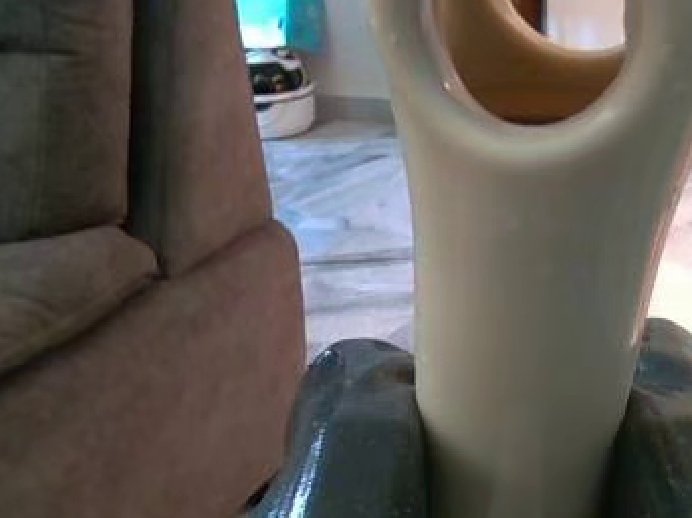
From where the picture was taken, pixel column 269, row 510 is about 6.8 cm away.
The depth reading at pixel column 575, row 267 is 6.3 cm.
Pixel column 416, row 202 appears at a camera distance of 6.9 cm.
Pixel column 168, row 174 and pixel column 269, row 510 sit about 91.2 cm from each other.
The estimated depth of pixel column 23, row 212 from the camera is 89.7 cm.
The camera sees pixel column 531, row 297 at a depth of 6.4 cm.
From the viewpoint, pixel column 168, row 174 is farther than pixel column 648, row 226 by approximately 89.0 cm.
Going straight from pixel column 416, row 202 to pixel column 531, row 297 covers 1.3 cm.
